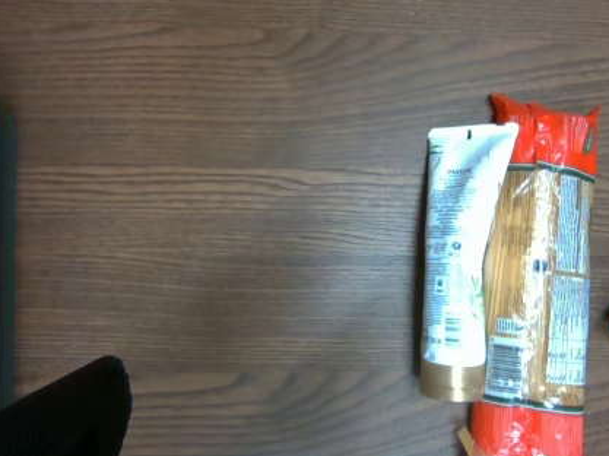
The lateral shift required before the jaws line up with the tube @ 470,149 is 7.8 centimetres to the right.
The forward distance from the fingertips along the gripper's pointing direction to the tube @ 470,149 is 28.7 centimetres.
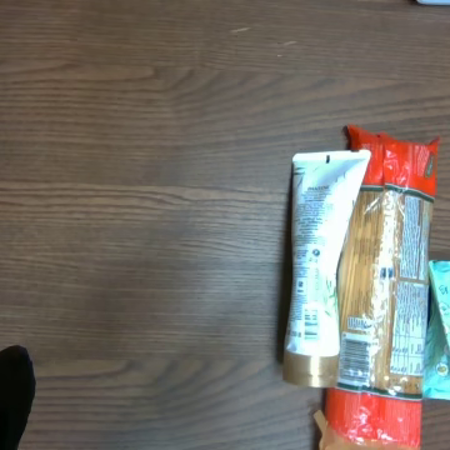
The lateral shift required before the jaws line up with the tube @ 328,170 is 8.2 centimetres to the right.
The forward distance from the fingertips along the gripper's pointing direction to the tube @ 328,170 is 28.9 centimetres.
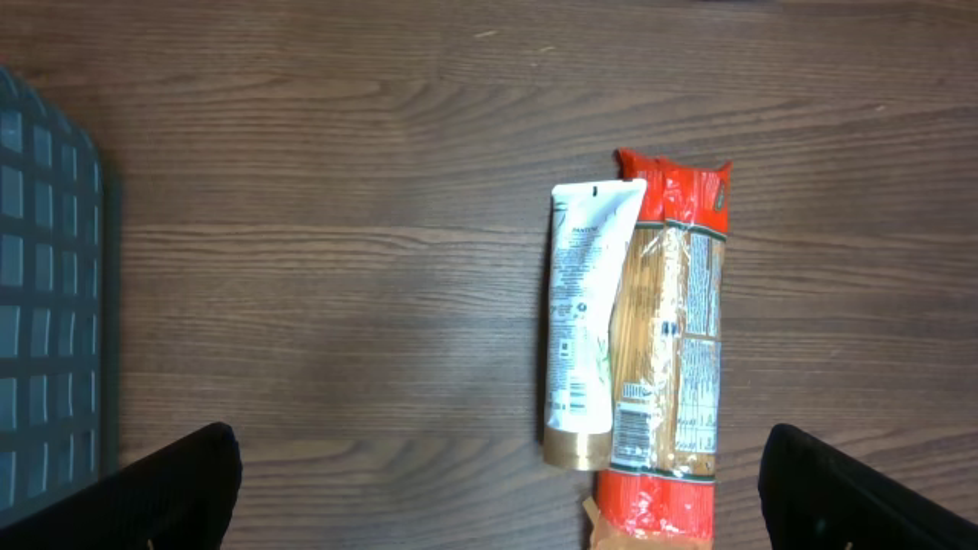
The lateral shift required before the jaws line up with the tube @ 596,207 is 7.8 centimetres to the right.
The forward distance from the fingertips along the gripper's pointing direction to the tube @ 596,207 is 28.7 centimetres.
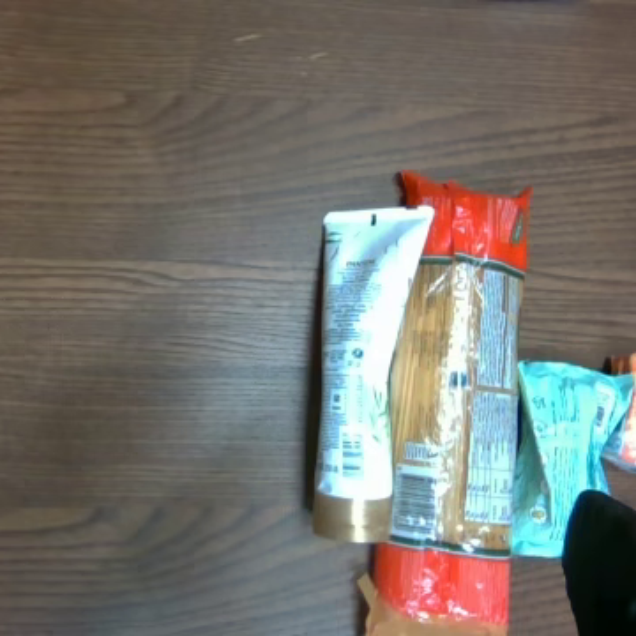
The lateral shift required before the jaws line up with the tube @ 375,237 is 7.9 centimetres to the right.
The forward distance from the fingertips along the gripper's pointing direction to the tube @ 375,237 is 28.6 centimetres.
